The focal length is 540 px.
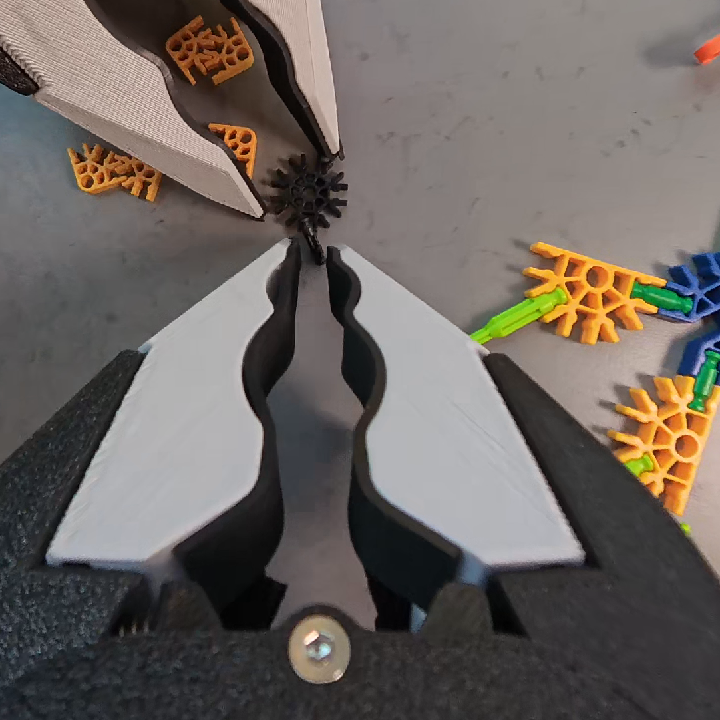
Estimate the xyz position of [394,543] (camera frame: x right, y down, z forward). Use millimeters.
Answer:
(4, 23, 73)

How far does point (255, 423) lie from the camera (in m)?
0.082

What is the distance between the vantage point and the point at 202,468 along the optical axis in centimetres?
7.5

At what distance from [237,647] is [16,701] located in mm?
20

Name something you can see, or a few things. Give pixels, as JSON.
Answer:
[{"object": "short black rod", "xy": [313, 247]}]

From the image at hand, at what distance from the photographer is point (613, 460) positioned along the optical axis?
3.21 inches

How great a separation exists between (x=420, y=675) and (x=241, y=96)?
0.506 feet

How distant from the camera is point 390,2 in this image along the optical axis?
0.154 meters

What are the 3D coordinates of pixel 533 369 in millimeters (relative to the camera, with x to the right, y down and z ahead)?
(50, 2, 164)

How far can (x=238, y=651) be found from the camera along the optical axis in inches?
2.13

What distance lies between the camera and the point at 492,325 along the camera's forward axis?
157 mm

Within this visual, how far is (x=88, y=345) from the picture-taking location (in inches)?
6.13

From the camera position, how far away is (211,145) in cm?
12.6
